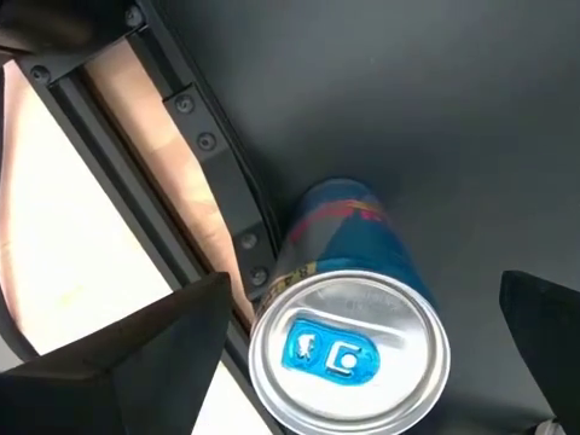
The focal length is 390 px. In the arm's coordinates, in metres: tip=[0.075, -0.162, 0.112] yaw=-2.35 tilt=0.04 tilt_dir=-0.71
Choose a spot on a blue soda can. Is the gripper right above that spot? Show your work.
Blue soda can: pixel (343, 326)
Where the gripper would land: (364, 289)
Error right in the picture ~ -0.006 m
Error up in the picture ~ -0.003 m
Picture right, in the arm's axes = (cos(yaw), sin(yaw)) = (cos(-2.35), sin(-2.35)) = (-0.703, -0.711)
Picture up, in the arm's axes = (-sin(yaw), cos(yaw)) = (0.711, -0.703)
Move = error right * picture right + error up * picture up = -0.006 * (-0.703, -0.711) + (-0.003) * (0.711, -0.703) = (0.002, 0.006) m
New position = tip + move = (0.075, -0.162) + (0.002, 0.006) = (0.077, -0.156) m
Distance to move = sqrt(0.002**2 + 0.006**2) = 0.006 m
Lined up (within 0.02 m)? 0.006 < 0.02, so yes
